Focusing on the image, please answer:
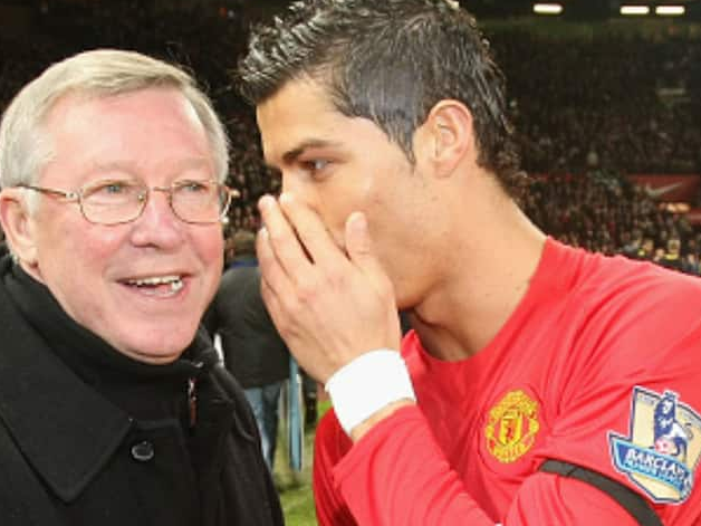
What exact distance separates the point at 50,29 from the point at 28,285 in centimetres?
3363

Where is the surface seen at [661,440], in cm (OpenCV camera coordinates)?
(52, 29, 168)

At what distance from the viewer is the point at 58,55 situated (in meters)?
30.9

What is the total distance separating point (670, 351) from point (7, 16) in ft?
110

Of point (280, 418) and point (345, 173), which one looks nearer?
point (345, 173)

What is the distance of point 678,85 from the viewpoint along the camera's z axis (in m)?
42.2

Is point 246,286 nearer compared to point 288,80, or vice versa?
point 288,80

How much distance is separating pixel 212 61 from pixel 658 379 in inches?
1316

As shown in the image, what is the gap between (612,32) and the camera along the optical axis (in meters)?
44.1

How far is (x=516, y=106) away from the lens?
38.4 metres

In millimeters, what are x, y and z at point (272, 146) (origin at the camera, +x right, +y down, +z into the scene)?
(-163, -244, 2085)

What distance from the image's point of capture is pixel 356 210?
2.01m

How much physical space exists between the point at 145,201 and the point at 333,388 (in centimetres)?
52

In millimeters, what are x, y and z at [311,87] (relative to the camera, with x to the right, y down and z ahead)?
(-79, -358, 2035)

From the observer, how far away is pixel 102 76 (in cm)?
187

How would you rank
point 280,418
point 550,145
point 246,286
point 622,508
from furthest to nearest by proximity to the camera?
point 550,145 → point 280,418 → point 246,286 → point 622,508

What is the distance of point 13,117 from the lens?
191 cm

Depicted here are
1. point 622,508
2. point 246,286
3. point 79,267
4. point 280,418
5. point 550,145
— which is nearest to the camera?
point 622,508

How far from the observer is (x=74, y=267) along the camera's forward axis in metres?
1.90

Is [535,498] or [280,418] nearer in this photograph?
[535,498]

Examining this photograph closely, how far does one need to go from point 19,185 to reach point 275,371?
5744mm

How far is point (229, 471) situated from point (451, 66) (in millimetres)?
1034

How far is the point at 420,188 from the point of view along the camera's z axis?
2064 mm
